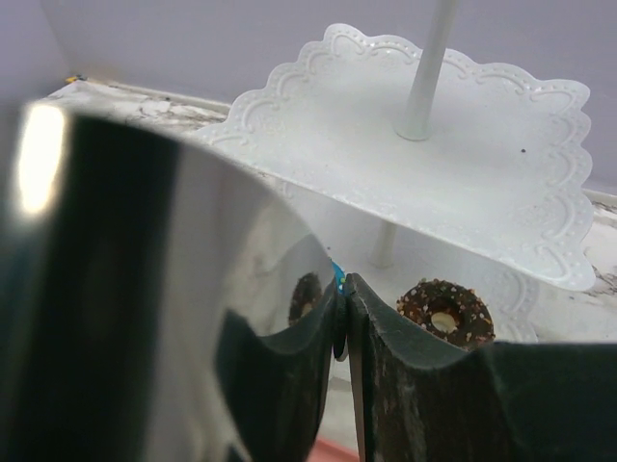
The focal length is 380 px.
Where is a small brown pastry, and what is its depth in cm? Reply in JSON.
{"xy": [442, 307], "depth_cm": 27.0}
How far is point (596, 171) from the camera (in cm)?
39.7
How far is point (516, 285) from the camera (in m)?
0.307
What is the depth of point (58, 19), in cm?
55.5
